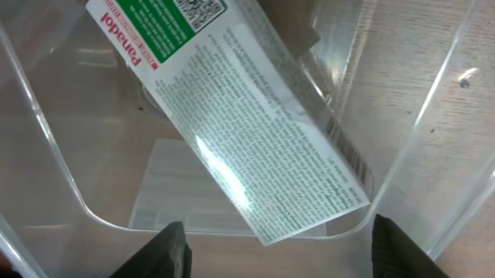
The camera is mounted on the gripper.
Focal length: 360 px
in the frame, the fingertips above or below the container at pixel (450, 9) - below
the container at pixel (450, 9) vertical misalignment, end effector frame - up by 0.05 metres
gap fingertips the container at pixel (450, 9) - 0.13 metres
